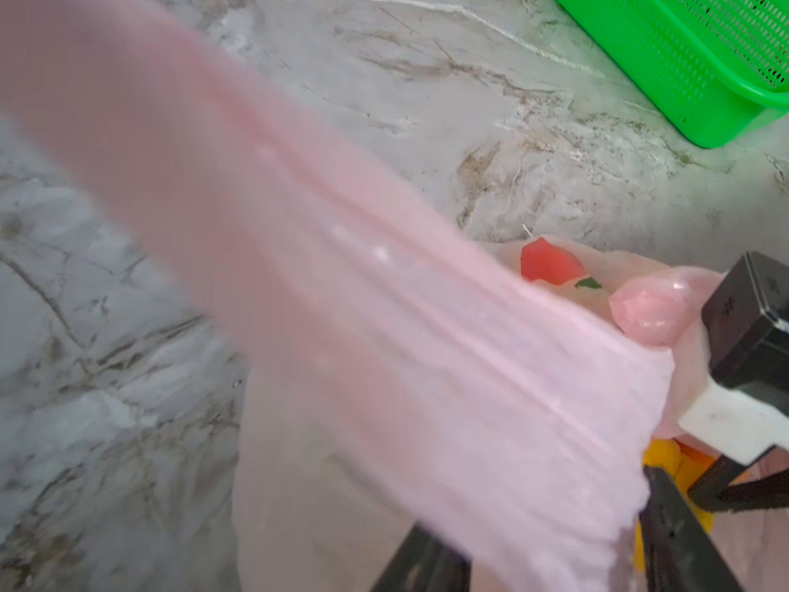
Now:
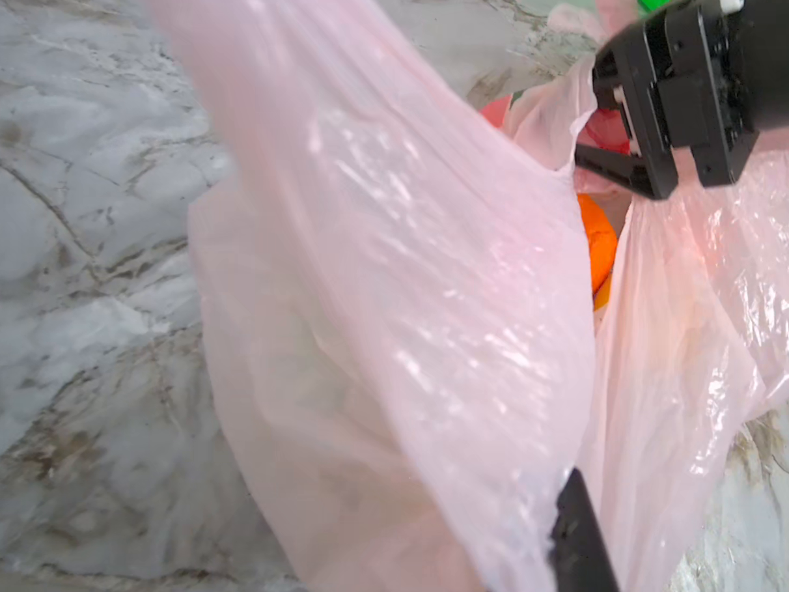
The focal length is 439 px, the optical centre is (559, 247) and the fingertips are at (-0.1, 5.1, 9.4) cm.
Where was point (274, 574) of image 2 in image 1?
out of view
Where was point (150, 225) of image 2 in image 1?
[143, 313]
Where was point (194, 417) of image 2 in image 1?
[177, 515]
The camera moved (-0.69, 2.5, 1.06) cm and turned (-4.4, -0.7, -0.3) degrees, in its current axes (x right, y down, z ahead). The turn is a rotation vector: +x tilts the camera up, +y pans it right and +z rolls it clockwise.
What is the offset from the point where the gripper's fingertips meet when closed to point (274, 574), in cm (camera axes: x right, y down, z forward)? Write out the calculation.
In image 1: out of view, so can't triangulate
Depth by eye ≈ 18.4 cm
Right of the camera ≈ -12.0 cm
Down from the camera ≈ 12.8 cm
From the fingertips = (right, down, depth) − fingertips = (-12.0, 12.8, 18.4) − (-0.1, 5.1, 9.4) = (-11.9, 7.7, 9.0) cm
Would closing now pinch that exact spot? no
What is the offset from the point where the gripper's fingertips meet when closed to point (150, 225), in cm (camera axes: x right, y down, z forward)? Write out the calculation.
In image 1: (143, 313)
Lens distortion: small, but non-square pixels can throw off triangulation
Depth by eye ≈ 23.2 cm
Right of the camera = (x − centre x) × depth ÷ focal length = (150 − 559) × 23.2 ÷ 439 = -21.6 cm
Down from the camera = (y − centre y) × depth ÷ focal length = (225 − 247) × 23.2 ÷ 439 = -1.2 cm
From the fingertips = (right, down, depth) − fingertips = (-21.6, -1.2, 23.2) − (-0.1, 5.1, 9.4) = (-21.5, -6.3, 13.8) cm
Would closing now pinch that exact spot? no
